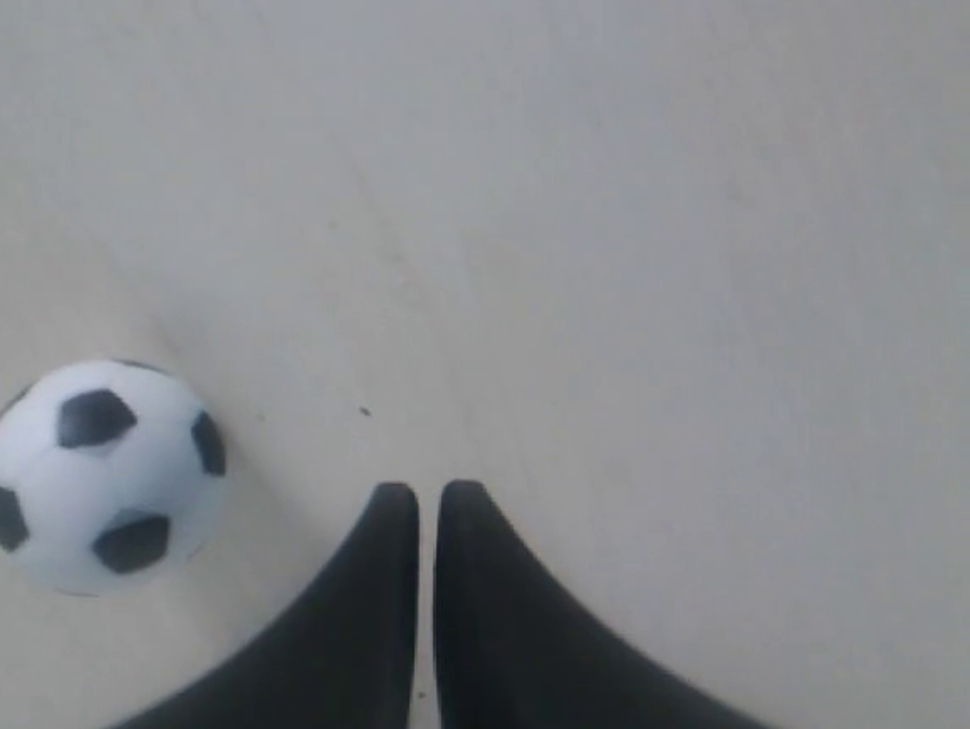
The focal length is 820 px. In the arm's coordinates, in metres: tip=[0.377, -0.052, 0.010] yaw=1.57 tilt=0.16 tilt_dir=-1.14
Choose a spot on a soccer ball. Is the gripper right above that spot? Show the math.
Soccer ball: at (103, 476)
Spot straight below the gripper: (462, 476)
Gap right in the image ≈ -0.047 m
Gap up in the image ≈ 0.017 m
Image right, in the arm's axes = (cos(yaw), sin(yaw)) = (cos(1.57), sin(1.57)) = (0.001, 1.000)
Image up, in the arm's axes = (-sin(yaw), cos(yaw)) = (-1.000, 0.001)
Move = gap right × image right + gap up × image up = -0.047 × (0.001, 1.000) + 0.017 × (-1.000, 0.001) = (-0.017, -0.047) m
Target = tip + move = (0.377, -0.052) + (-0.017, -0.047) = (0.360, -0.099) m
Length of the move = √((-0.017)² + (-0.047)²) = 0.050 m
Lined up (within 0.02 m)? 0.050 ≥ 0.02, so no
